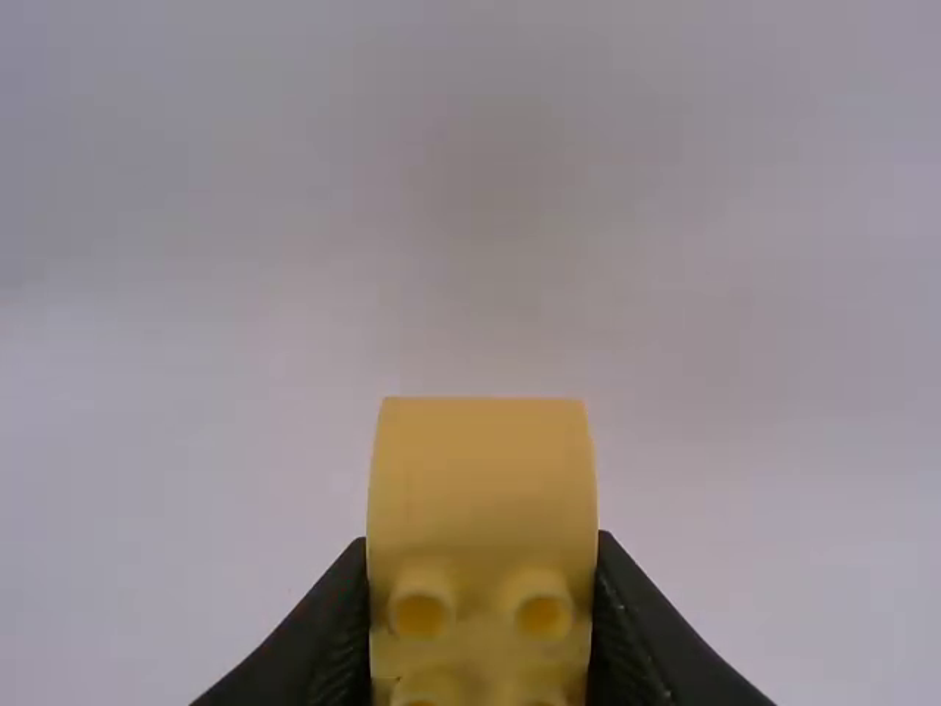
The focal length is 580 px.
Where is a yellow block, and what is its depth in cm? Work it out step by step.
Position in the image: (481, 533)
Opposite edges: (368, 552), (596, 552)
Span in the image = 596 - 368 = 228 px
Actual span ≈ 3.1 cm
Depth = focal length × actual span / span in the image = 580 × 3.1 / 228 = 7.9 cm
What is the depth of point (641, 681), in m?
0.06
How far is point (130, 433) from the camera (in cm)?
16.5
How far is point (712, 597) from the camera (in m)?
0.19
